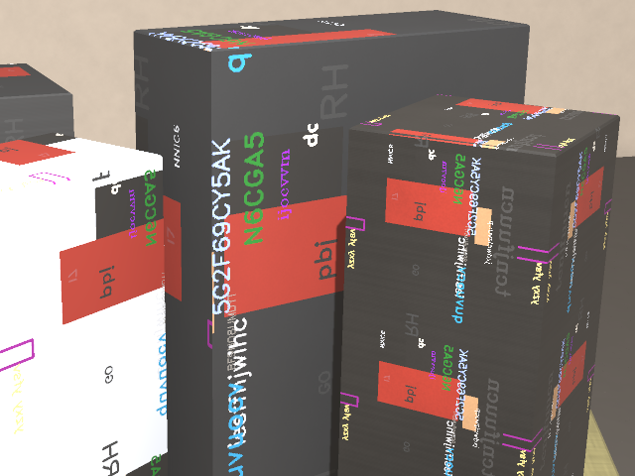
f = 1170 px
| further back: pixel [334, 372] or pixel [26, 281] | Pixel [334, 372] |
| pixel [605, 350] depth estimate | 261.6 cm |
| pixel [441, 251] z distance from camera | 39.1 cm |
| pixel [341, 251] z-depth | 45.9 cm |
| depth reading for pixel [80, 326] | 42.1 cm |
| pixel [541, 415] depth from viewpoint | 39.8 cm |
